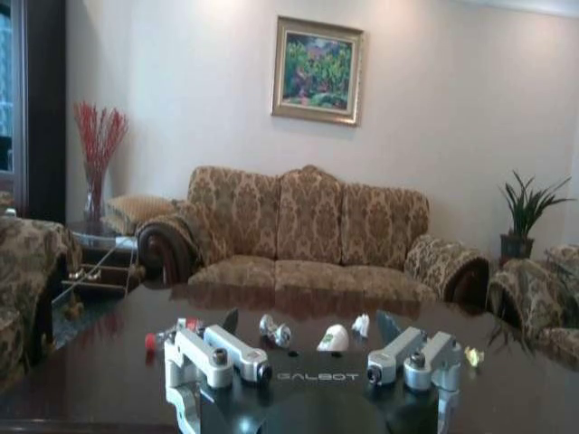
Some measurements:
the spot at (521, 164) distance from the cup at (333, 338) = 3.1 m.
distance from the spot at (50, 163) to the spot at (431, 139) = 3.5 m.
distance from camera to the spot at (521, 164) = 3.0 m.
the cup at (333, 338) z distance from camera = 0.9 m.
the spot at (42, 131) depth value = 2.4 m.
depth order the spot at (50, 163) vs the spot at (431, 139) - farther = The spot at (431, 139).
distance from camera to the spot at (57, 127) = 2.6 m.
